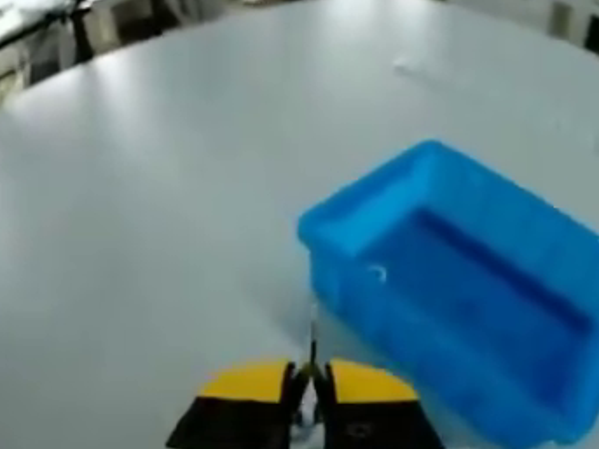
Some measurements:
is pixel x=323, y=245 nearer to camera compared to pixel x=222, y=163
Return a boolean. True
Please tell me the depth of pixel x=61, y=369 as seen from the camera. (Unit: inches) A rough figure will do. 7 inches
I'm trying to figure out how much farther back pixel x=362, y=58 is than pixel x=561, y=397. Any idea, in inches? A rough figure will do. 13 inches
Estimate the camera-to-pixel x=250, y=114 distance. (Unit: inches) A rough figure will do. 15 inches
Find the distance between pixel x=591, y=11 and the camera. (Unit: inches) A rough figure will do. 64 inches
